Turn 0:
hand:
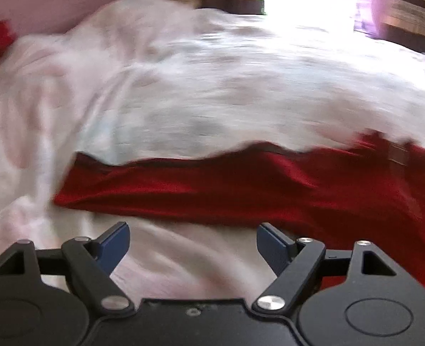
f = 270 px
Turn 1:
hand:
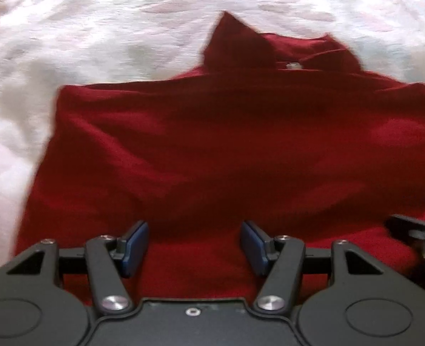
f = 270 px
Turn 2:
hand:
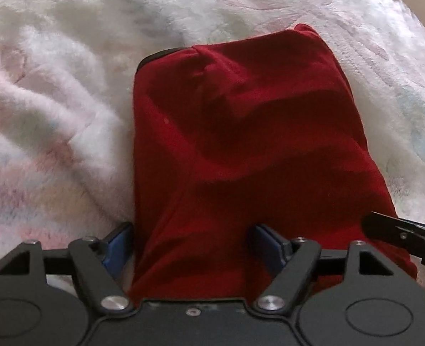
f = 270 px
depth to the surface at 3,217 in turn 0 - 29.1 centimetres
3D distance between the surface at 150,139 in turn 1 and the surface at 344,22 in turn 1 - 37.6 centimetres
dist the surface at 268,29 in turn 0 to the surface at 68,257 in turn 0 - 122.9 centimetres
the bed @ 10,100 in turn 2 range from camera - 16.4 centimetres
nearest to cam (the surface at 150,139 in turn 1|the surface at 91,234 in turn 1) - the surface at 91,234 in turn 1
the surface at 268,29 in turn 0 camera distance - 106.4 centimetres
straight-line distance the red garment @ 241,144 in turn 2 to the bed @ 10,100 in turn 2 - 18.5 centimetres
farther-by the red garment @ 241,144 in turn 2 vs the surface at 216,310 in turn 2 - 10.9 centimetres
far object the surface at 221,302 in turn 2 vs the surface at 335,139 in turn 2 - the surface at 335,139 in turn 2
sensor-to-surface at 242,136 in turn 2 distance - 17.3 centimetres
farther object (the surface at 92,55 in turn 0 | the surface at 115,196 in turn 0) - the surface at 92,55 in turn 0
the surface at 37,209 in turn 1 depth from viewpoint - 15.2 centimetres
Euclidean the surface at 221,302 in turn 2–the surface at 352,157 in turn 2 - 16.0 centimetres
